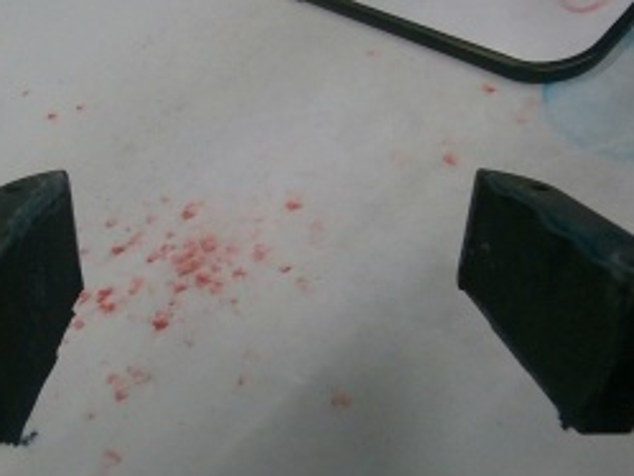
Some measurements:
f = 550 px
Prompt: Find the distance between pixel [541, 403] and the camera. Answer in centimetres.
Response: 12.4

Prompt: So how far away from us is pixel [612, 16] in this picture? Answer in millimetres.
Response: 174

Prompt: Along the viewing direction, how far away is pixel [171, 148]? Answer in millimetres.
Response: 181

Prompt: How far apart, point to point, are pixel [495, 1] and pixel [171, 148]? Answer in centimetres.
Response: 11.5

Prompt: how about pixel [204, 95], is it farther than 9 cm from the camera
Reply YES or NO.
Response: YES.

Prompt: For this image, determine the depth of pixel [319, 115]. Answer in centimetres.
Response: 17.8

